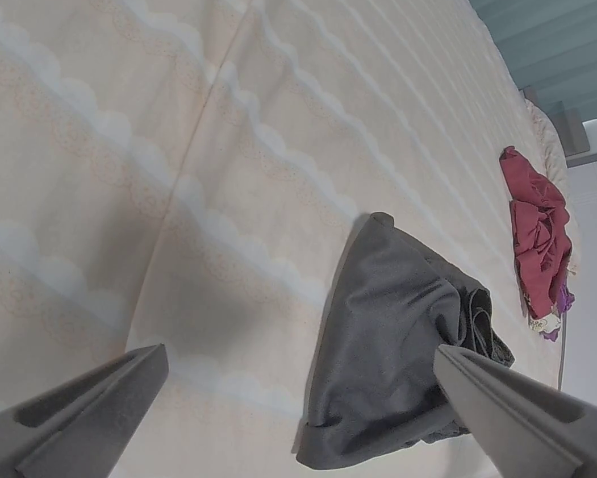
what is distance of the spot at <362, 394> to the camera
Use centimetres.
20 cm.
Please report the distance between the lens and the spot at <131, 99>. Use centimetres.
14 cm.
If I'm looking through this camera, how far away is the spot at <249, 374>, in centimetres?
17 cm.
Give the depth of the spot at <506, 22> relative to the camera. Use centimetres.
102 cm.
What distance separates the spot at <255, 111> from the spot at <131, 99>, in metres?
0.08 m.
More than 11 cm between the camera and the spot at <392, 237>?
Yes.
